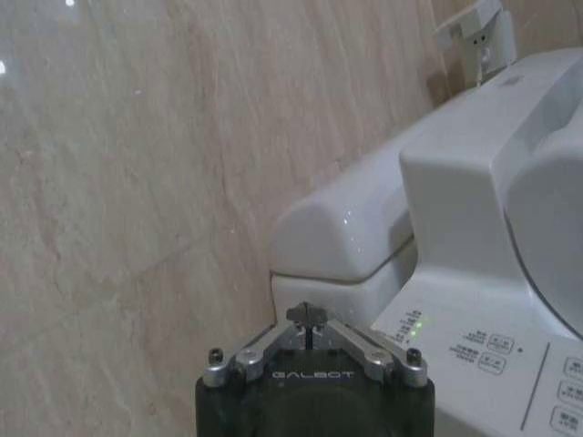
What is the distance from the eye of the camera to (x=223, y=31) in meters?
0.368

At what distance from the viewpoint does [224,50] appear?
36.5cm

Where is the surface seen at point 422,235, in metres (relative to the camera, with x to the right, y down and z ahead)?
(0.107, 0.007, 0.248)

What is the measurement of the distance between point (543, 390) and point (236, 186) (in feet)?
0.992

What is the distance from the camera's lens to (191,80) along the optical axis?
33.7 cm

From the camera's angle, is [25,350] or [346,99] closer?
[25,350]

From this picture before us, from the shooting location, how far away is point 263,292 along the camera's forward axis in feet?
1.196

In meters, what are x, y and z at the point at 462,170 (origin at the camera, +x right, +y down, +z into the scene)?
(0.116, -0.028, 0.204)

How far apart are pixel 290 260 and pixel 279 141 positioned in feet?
0.433

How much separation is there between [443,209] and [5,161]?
0.348 meters

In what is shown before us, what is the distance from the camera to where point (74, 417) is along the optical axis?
9.55 inches

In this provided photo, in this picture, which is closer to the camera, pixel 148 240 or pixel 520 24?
pixel 148 240

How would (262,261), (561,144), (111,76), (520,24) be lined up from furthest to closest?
(520,24), (262,261), (111,76), (561,144)

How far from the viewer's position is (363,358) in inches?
5.14

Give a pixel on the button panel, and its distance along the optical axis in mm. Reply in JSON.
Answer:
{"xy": [509, 365], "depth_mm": 169}

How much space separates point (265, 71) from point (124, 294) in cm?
26.8

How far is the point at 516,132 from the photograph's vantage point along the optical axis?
22.2cm

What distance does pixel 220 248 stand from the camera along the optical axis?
1.102 ft
